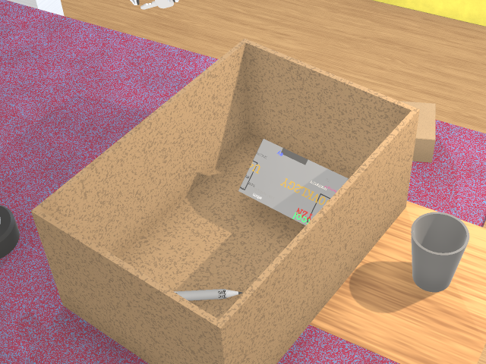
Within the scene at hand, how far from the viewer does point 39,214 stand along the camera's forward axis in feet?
2.848

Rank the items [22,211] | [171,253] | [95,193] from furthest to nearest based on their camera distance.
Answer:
[22,211] → [171,253] → [95,193]

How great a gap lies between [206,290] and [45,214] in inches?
8.81

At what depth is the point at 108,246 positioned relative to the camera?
1008 millimetres

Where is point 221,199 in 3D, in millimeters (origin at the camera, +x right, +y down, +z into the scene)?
(-29, 24, 1102)

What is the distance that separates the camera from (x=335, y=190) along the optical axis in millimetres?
990

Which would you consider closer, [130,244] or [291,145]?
[130,244]

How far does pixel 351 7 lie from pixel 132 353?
7.408 feet

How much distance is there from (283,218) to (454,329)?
26.2cm

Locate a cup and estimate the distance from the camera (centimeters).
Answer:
(437, 240), 98.5 centimeters

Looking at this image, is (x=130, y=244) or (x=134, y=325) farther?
(x=130, y=244)

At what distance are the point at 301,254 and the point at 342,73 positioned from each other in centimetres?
192.0

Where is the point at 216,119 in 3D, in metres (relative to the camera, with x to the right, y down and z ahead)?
(-0.035, -0.084, 1.092)

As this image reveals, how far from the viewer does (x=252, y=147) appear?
1.173m

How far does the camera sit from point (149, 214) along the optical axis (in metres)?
1.055

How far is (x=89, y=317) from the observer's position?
95.8 cm

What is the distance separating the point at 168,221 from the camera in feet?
3.537

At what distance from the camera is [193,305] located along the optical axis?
2.541ft
